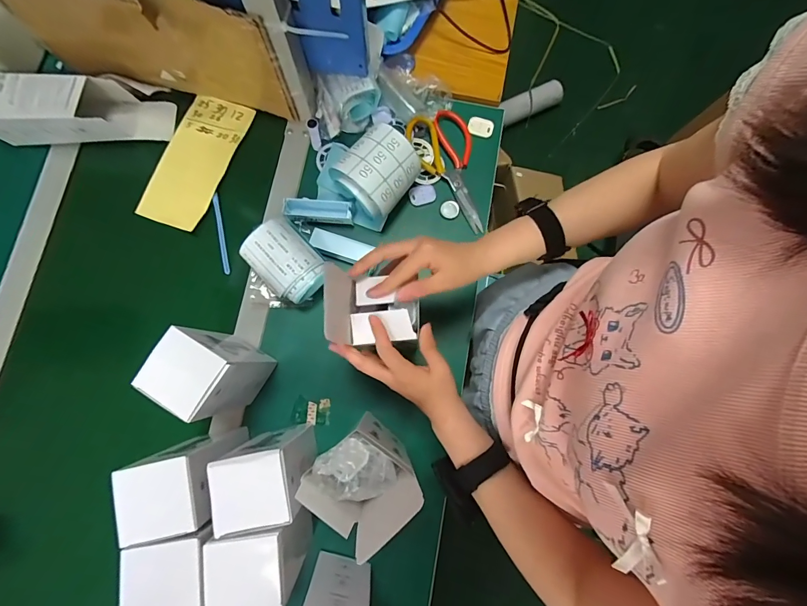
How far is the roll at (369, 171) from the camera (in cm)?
56.3
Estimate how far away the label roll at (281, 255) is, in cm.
53.3
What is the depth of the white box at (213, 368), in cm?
46.3
